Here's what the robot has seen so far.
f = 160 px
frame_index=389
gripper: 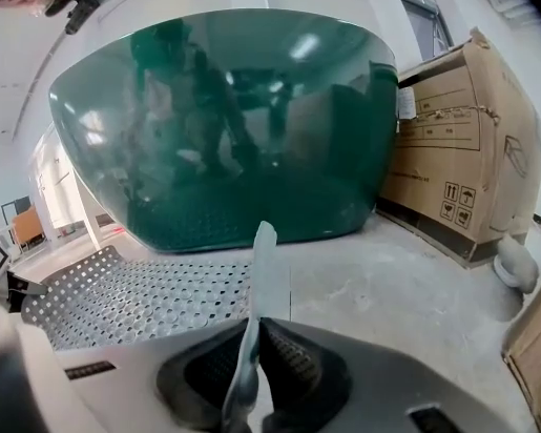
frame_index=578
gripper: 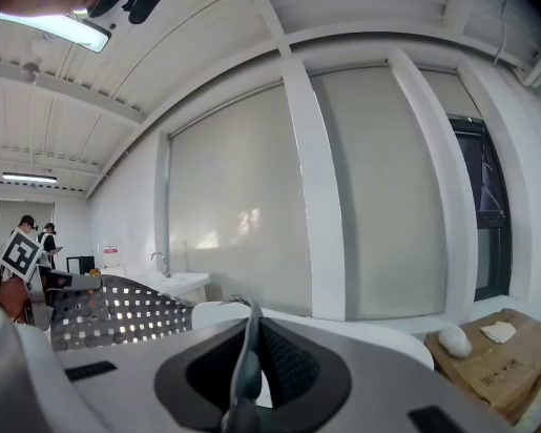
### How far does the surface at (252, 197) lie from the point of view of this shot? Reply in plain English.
Judging by eye, the surface at (252, 197) is 131.6 centimeters from the camera.

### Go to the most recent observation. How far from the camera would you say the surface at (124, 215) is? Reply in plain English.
The surface at (124, 215) sits 182.8 centimeters from the camera.

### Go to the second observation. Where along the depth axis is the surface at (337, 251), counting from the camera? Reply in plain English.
From the lens, the surface at (337, 251) is about 92.2 centimeters away.

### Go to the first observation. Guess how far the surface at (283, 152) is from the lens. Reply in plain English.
From the lens, the surface at (283, 152) is about 31.6 centimeters away.

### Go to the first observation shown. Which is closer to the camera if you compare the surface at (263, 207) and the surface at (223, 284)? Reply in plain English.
Comparing the surface at (263, 207) with the surface at (223, 284), the nearer to the camera is the surface at (223, 284).

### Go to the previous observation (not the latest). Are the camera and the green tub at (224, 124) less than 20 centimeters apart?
Nope.

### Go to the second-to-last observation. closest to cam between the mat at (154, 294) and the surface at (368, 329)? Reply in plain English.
Of the mat at (154, 294) and the surface at (368, 329), the shallower in depth is the surface at (368, 329).

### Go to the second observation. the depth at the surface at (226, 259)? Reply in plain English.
From the lens, the surface at (226, 259) is about 132.5 centimeters away.

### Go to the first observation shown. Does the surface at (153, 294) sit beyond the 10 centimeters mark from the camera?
Yep.

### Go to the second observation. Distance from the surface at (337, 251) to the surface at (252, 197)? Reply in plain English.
The distance separating the surface at (252, 197) and the surface at (337, 251) is roughly 77.2 centimeters.

